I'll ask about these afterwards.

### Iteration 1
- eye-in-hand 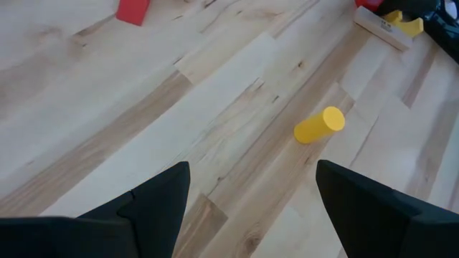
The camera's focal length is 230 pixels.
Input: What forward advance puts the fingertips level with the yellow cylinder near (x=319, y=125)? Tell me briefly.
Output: Roughly 15.2cm.

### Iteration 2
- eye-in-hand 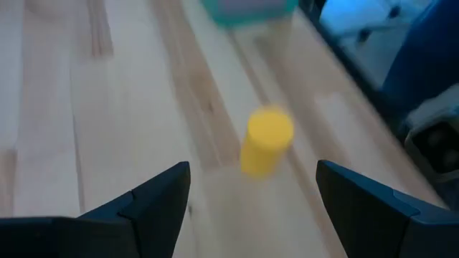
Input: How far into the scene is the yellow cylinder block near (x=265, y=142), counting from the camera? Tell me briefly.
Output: Roughly 14.3cm.
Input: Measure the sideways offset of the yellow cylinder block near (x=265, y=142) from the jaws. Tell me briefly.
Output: Roughly 1.1cm to the right.
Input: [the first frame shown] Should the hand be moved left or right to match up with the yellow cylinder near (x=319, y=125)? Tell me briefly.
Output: Confirmed: right.
